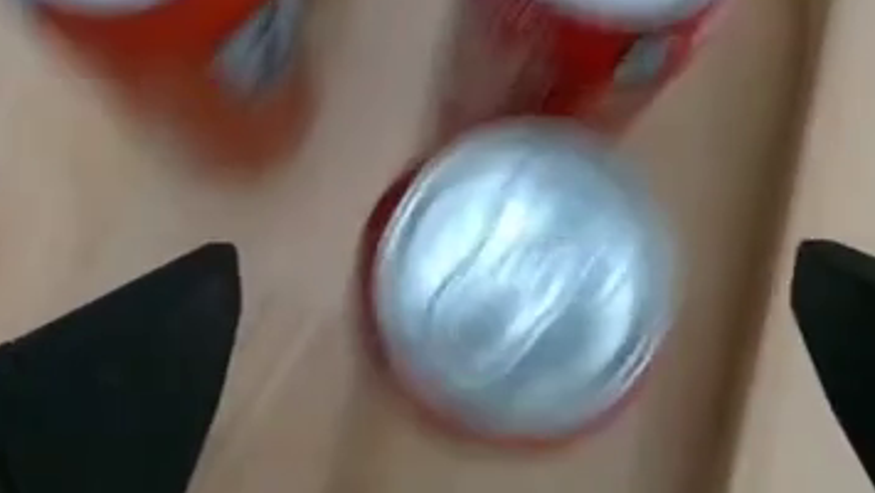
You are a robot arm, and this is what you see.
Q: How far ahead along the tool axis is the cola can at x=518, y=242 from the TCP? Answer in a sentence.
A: The axial distance from the jaws to the cola can at x=518, y=242 is 3.5 cm.
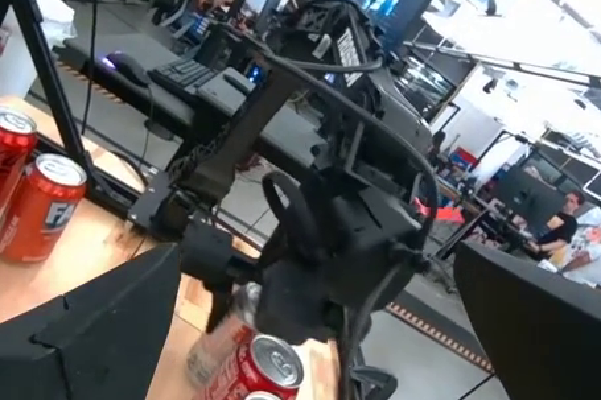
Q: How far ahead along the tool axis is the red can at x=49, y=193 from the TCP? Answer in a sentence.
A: The axial distance from the jaws to the red can at x=49, y=193 is 32.1 cm.
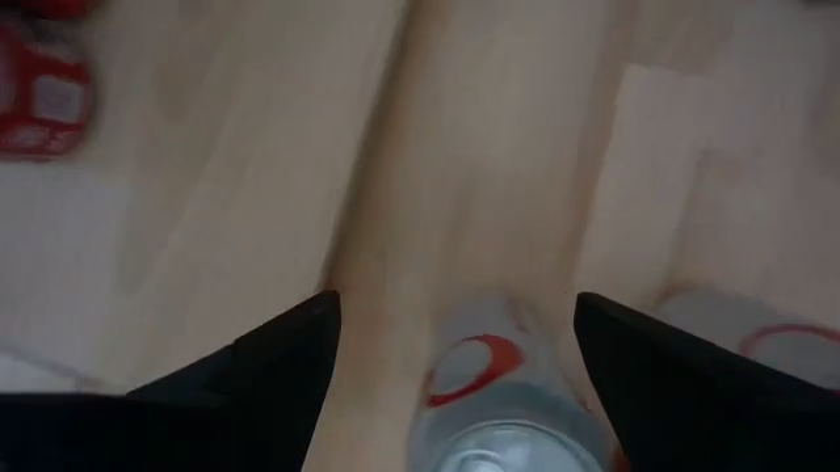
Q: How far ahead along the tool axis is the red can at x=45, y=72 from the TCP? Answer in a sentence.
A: The axial distance from the jaws to the red can at x=45, y=72 is 8.9 cm.
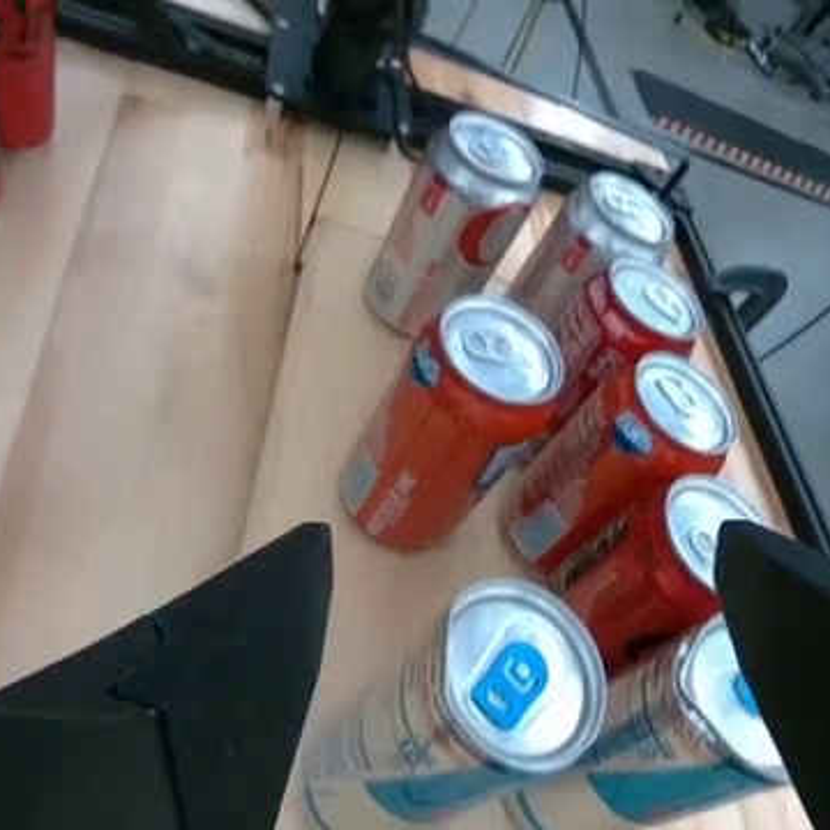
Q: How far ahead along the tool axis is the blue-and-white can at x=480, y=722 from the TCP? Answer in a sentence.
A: The axial distance from the jaws to the blue-and-white can at x=480, y=722 is 5.5 cm.
